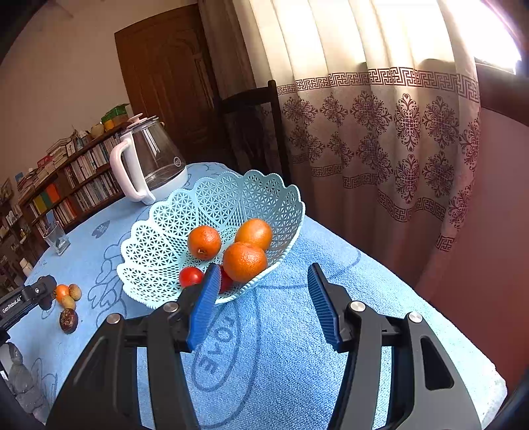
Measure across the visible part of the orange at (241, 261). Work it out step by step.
True size: about 3.7 cm
Edge pixels: (226, 273), (259, 248)
Apparent size = sqrt((259 - 226)^2 + (273 - 248)^2) = 41 px
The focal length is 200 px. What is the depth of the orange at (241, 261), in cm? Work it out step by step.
Depth = focal length * true size / apparent size = 200 * 3.7 / 41 = 18.0 cm
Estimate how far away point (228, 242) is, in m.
0.25
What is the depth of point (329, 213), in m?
0.97
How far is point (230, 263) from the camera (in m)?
0.17
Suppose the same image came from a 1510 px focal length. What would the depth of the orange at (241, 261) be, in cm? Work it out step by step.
Depth = focal length * true size / apparent size = 1510 * 3.7 / 41 = 136.3 cm
